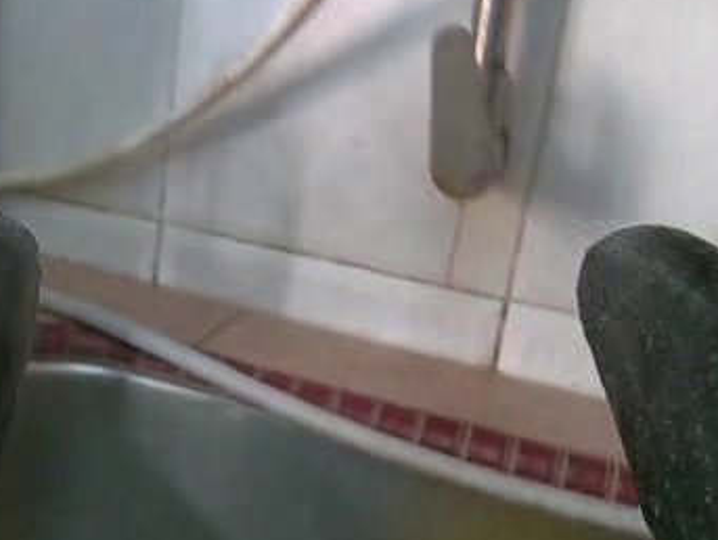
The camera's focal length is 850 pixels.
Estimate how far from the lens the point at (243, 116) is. 43.4 cm
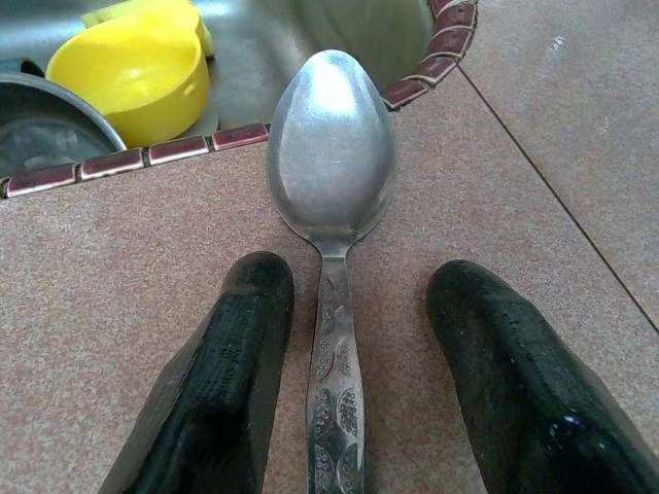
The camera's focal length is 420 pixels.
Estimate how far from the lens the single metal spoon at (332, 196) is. 11.5 cm
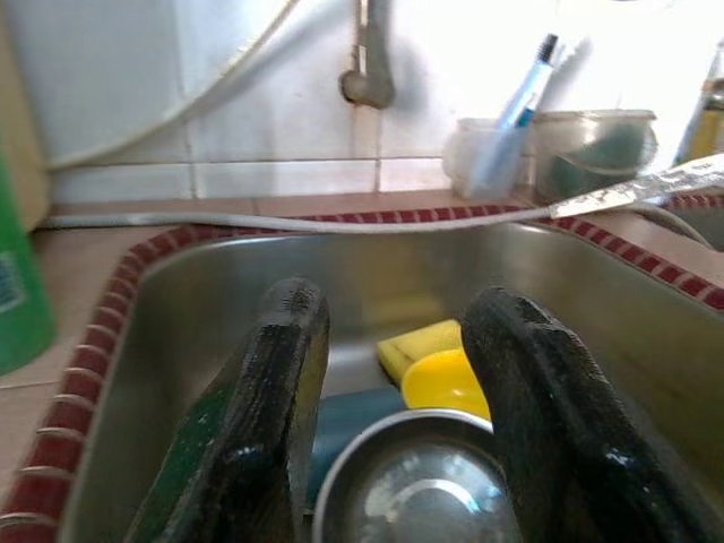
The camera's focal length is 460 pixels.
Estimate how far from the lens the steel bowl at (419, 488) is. 29.8 cm
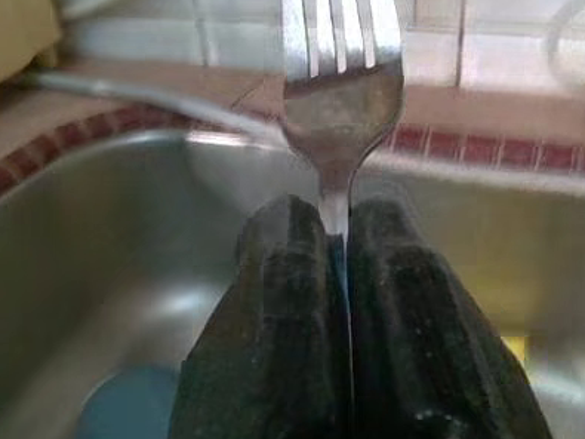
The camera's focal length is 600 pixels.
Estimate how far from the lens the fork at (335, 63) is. 12.1 cm
